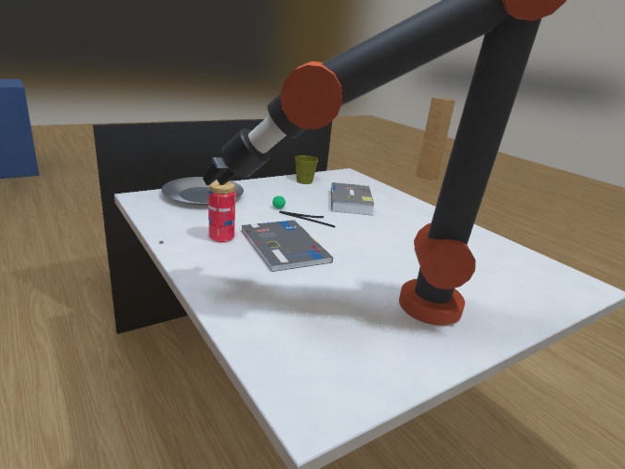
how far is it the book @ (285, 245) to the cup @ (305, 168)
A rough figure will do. Around 532 mm.
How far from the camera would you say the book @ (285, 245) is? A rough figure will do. Estimated at 1070 mm.
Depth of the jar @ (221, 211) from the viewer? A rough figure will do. Around 1045 mm.
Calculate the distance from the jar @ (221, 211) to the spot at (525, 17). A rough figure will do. Straight line: 710 mm.
